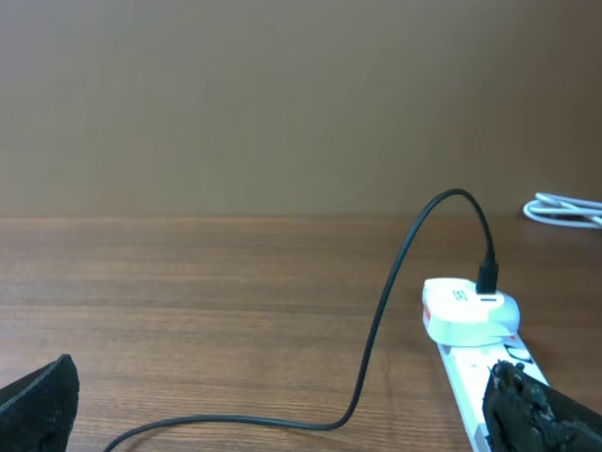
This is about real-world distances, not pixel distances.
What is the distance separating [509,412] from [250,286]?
1.275 feet

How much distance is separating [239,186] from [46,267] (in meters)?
0.274

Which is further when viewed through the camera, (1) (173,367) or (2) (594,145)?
(2) (594,145)

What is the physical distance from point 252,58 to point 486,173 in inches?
14.07

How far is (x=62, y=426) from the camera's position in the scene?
0.086 metres

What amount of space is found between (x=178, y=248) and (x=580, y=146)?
1.821 feet

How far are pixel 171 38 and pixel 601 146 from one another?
1.924 ft

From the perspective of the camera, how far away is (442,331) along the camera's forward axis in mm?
336

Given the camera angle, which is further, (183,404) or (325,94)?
(325,94)

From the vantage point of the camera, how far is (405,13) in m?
0.516

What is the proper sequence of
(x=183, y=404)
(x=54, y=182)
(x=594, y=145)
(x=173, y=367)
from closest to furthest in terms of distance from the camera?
(x=183, y=404) < (x=173, y=367) < (x=594, y=145) < (x=54, y=182)

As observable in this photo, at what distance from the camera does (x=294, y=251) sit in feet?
1.758

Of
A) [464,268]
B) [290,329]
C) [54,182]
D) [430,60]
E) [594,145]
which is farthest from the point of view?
[54,182]

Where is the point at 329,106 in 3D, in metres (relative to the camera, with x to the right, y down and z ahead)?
(0.038, -0.159, 0.567)

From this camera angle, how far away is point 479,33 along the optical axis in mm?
524

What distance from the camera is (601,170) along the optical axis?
23.61 inches

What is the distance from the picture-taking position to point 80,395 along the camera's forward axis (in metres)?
0.324

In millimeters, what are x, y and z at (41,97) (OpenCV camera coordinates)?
(-360, -178, 567)

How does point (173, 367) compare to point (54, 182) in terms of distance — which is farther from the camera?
point (54, 182)

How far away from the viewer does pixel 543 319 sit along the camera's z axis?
40.7 centimetres

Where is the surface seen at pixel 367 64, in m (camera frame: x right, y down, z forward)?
(0.084, -0.205, 0.543)

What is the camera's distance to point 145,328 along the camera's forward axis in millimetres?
399

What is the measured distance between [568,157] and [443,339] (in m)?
0.403
